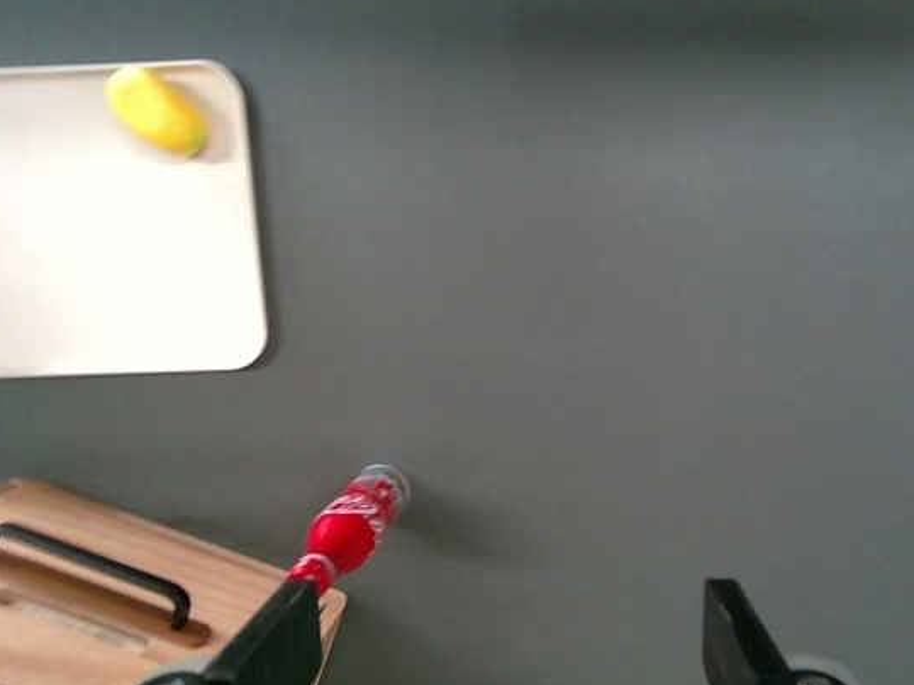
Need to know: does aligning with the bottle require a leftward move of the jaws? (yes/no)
Yes
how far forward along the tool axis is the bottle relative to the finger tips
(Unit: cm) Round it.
Close to 33cm.
